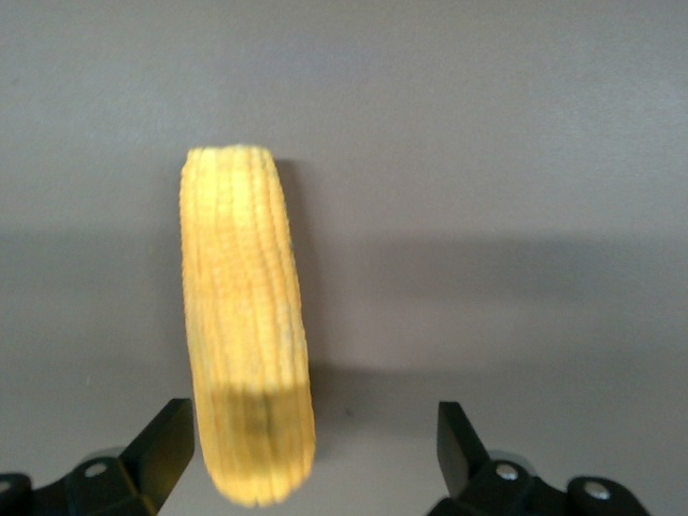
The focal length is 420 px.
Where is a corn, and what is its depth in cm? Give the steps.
Pixel: (242, 300)
Endpoints: (187, 332), (300, 318)
Span in the image = sqrt((300 - 187)^2 + (332 - 318)^2) = 114 px
Actual span ≈ 4.6 cm
Distance from the camera = focal length * actual span / span in the image = 420 * 4.6 / 114 = 16.9 cm
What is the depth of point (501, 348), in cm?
20.9
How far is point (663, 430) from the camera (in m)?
0.216
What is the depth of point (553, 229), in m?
0.198
